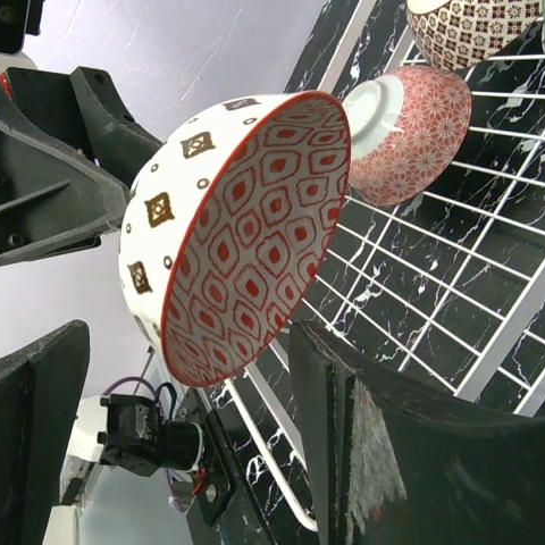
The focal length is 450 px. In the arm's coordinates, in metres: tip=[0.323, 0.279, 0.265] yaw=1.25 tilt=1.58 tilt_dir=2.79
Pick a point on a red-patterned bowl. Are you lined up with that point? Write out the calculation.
Red-patterned bowl: pixel (410, 114)
Spot straight below the gripper: (188, 327)
Offset right in the picture ≈ 0.046 m
Offset up in the picture ≈ 0.211 m
Picture right, in the arm's axes = (cos(yaw), sin(yaw)) = (cos(1.25), sin(1.25)) = (0.315, 0.949)
Picture up, in the arm's axes = (-sin(yaw), cos(yaw)) = (-0.949, 0.315)
Move = offset right · picture right + offset up · picture up = 0.046 · (0.315, 0.949) + 0.211 · (-0.949, 0.315) = (-0.186, 0.110) m
Target = tip + move = (0.323, 0.279) + (-0.186, 0.110) = (0.137, 0.389) m
Distance to move = √((-0.186)² + 0.110²) = 0.216 m
Lined up (within 0.02 m)? 0.216 ≥ 0.02, so no
